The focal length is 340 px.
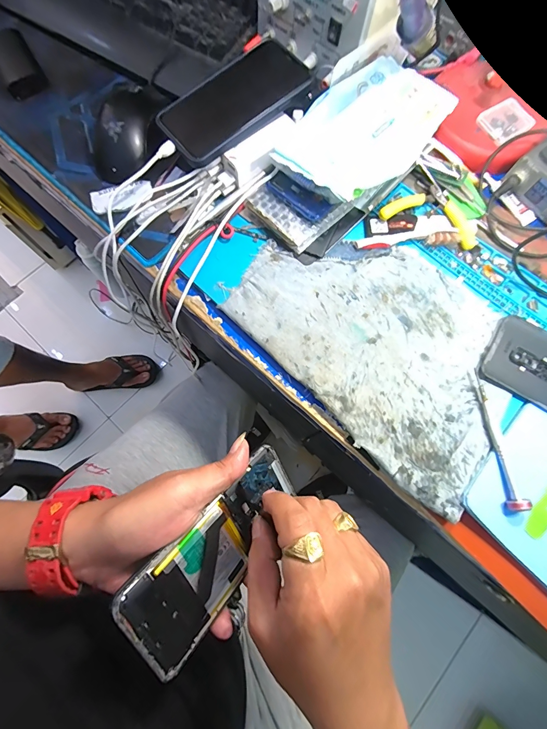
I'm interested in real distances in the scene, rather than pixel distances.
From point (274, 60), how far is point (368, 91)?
4.29 inches

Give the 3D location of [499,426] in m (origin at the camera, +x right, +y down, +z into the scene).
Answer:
(0.210, 0.057, 0.312)

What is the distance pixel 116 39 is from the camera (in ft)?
1.41

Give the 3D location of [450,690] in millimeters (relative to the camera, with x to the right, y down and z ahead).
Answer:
(485, 891, 921)

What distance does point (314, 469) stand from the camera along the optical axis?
1.06 m

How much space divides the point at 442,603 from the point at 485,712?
0.771ft

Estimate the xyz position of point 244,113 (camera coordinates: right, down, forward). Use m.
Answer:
(-0.030, -0.259, 0.347)

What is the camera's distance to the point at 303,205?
0.34 meters

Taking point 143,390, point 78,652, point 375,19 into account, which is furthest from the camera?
point 143,390

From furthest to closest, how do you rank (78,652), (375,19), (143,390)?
(143,390)
(375,19)
(78,652)

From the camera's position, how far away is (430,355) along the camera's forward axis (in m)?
0.33

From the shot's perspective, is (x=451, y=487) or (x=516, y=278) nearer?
(x=451, y=487)

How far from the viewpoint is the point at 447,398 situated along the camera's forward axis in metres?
0.32

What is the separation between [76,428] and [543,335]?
1172 mm

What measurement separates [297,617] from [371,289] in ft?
0.94

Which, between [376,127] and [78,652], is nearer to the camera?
[78,652]

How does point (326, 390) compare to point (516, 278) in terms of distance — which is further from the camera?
point (516, 278)

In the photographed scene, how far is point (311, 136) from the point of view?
1.099ft

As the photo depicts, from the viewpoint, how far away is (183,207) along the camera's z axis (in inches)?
14.87

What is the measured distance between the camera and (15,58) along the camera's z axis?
1.365ft

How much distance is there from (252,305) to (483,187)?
0.30m

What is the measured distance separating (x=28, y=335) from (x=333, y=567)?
4.799 ft

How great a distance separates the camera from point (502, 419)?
0.31 m
